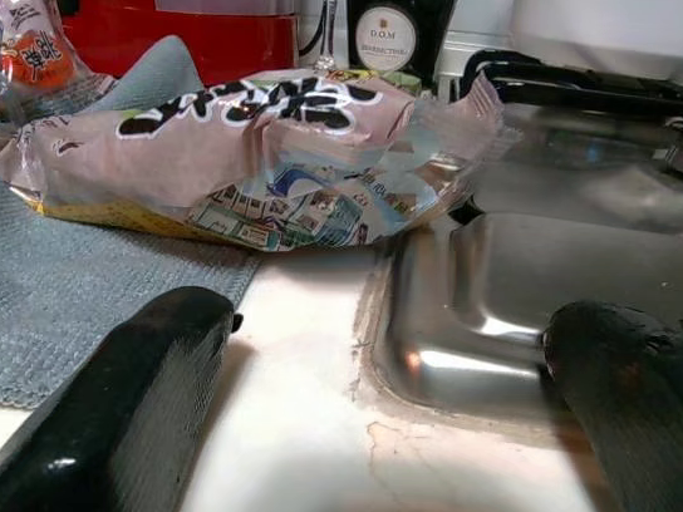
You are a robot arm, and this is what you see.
Euclidean distance point (357, 178) to the pink-grey packet near (254, 158) (mm) = 24
Euclidean distance point (517, 449) to point (583, 117) (mm) = 300
Euclidean distance point (383, 32) to point (348, 437) (mm) = 377
Euclidean distance point (121, 390) to point (342, 392) (mm) = 53
sensor-to-point (517, 449) distance (mm) = 95
estimated depth of the pink-grey packet near (254, 158) (mm) = 115
point (383, 32) distance from viewpoint (mm) = 406
